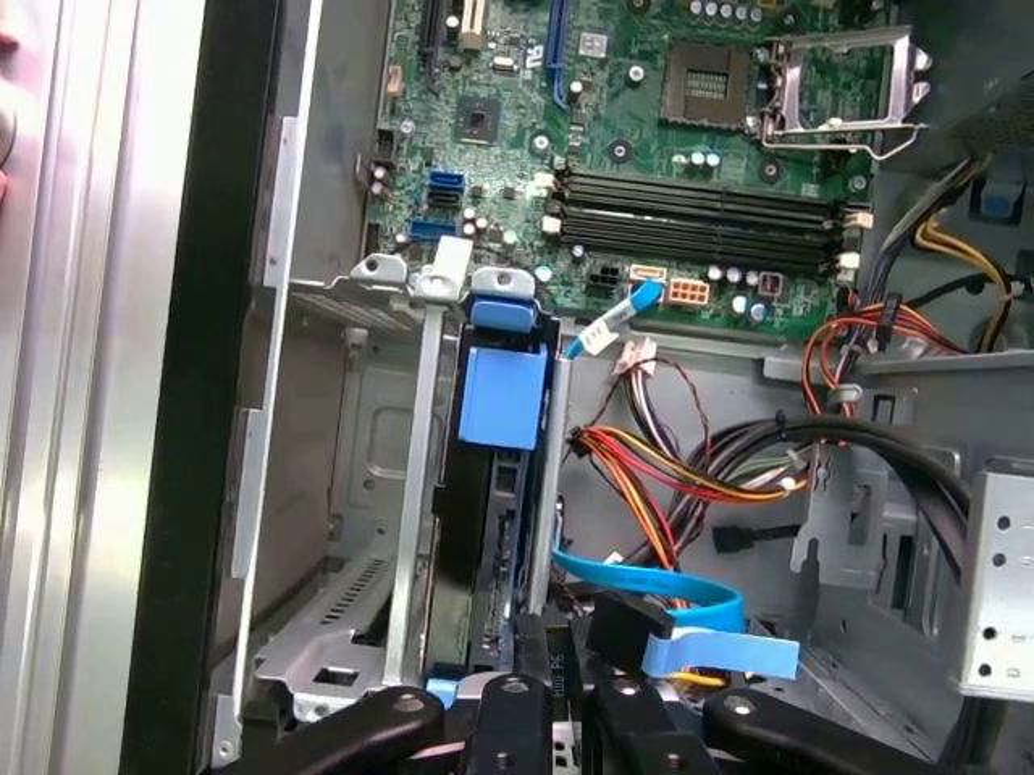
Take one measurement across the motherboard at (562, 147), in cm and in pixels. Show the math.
True size ≈ 24.3 cm
Edge pixels: (378, 132), (869, 173)
Apparent size = √((869 − 378)² + (173 − 132)²) = 493 px
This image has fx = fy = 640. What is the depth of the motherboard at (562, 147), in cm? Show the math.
Depth = focal length × true size ÷ apparent size = 640 × 24.3 ÷ 493 = 31.5 cm
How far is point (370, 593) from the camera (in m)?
0.26
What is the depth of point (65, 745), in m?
0.34
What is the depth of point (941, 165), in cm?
31.3
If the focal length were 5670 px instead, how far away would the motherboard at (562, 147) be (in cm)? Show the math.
Depth = focal length × true size ÷ apparent size = 5670 × 24.3 ÷ 493 = 279.5 cm
